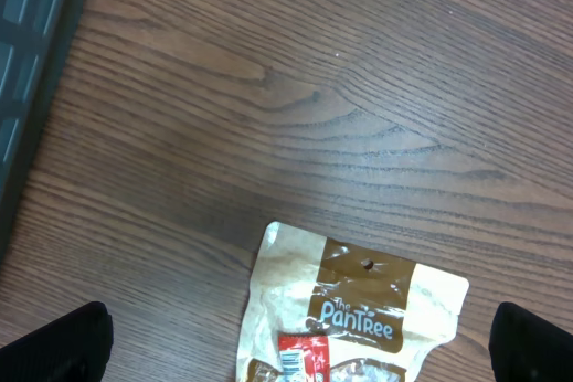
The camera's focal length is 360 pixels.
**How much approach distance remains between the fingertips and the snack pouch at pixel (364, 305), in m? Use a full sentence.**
The axial distance from the jaws to the snack pouch at pixel (364, 305) is 0.121 m.

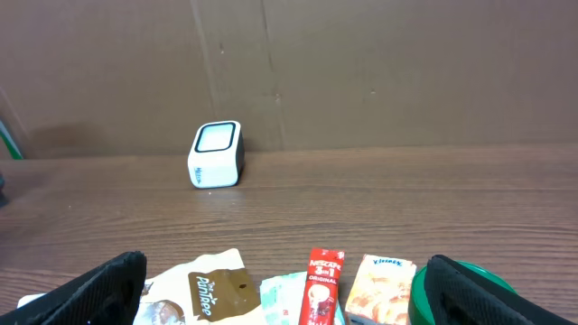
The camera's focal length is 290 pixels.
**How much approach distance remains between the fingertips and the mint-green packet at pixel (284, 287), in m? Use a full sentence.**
The axial distance from the jaws to the mint-green packet at pixel (284, 287) is 0.135 m.

